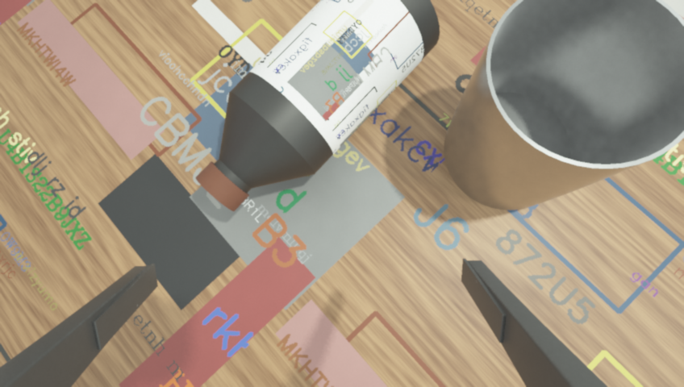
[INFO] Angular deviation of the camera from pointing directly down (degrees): 12 deg
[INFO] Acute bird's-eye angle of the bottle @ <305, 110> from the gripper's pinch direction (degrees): 46 deg
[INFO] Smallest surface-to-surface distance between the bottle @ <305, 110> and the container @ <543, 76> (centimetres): 3.5 cm
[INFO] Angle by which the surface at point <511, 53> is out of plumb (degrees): 1 deg
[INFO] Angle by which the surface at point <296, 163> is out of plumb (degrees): 22 deg
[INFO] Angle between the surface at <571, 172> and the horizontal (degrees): 90 deg
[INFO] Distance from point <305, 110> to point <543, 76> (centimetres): 14.7 cm
